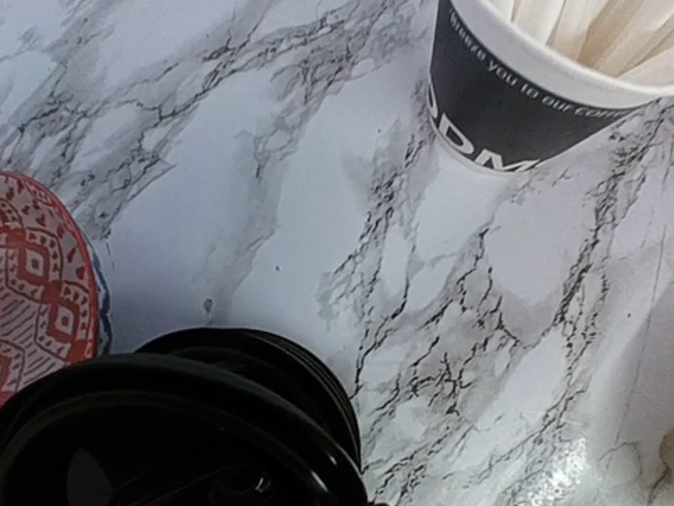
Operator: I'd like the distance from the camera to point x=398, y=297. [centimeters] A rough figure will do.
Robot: Around 19 centimeters.
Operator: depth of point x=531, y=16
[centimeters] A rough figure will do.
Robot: Around 12 centimeters.
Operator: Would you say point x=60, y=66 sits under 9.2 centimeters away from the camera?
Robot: No.
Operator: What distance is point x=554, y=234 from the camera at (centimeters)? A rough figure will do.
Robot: Around 20 centimeters.
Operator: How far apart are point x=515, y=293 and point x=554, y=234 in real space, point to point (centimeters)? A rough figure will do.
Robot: Around 3 centimeters.
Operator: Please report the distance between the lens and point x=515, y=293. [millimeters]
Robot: Around 193 millimeters.
